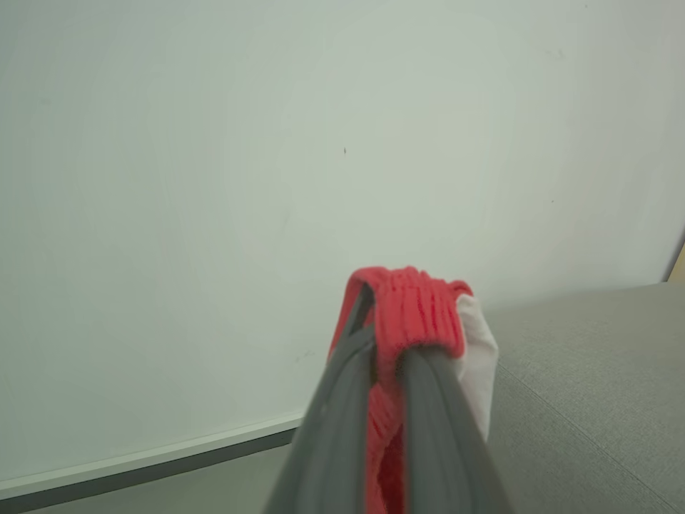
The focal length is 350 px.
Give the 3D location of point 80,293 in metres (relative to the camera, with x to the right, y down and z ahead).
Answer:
(-0.350, 0.050, 0.493)

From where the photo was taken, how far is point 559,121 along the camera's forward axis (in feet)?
2.277

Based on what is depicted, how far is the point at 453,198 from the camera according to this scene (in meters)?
0.672

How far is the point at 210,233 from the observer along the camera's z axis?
529 millimetres

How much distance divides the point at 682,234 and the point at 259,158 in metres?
1.422

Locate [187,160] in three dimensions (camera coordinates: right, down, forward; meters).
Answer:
(-0.204, -0.128, 0.488)

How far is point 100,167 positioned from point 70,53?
0.412ft

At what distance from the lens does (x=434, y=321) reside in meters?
0.094

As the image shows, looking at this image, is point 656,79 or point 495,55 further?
point 656,79

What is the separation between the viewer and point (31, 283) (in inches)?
18.42

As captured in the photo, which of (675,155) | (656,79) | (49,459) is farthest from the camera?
(675,155)

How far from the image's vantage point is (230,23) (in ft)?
1.477

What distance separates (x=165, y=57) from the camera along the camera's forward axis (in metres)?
0.441

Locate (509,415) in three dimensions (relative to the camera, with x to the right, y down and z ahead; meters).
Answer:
(0.247, 0.234, 0.472)

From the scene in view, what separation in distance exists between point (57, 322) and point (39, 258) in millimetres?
92

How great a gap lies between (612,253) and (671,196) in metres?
0.290

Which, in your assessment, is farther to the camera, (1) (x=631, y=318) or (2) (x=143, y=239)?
(1) (x=631, y=318)

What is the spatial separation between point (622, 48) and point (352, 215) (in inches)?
27.73

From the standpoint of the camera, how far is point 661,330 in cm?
59.2

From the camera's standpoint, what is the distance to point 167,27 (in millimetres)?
430

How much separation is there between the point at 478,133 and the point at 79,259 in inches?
26.19

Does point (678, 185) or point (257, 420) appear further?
point (678, 185)

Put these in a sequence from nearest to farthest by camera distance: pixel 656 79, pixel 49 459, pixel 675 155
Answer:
pixel 49 459 < pixel 656 79 < pixel 675 155
